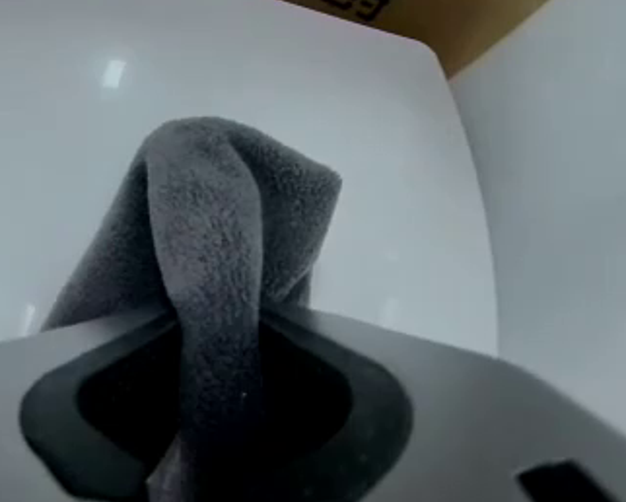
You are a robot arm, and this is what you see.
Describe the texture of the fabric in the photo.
The fabric has a soft, fuzzy, fleece-like texture.
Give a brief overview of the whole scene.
A close-up view shows a folded, dark grey cloth in front of a glossy white surface, with part of it in a dark opening in a grey piece at the bottom. A brown area with partial black markings shows at the top, and a plain pale surface is on the right.
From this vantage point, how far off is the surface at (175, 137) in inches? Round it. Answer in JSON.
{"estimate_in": 3}
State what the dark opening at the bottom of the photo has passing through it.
Part of the grey cloth passes through the dark opening in the grey piece at the bottom.
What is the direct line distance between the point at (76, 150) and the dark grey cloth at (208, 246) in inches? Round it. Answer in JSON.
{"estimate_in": 4}
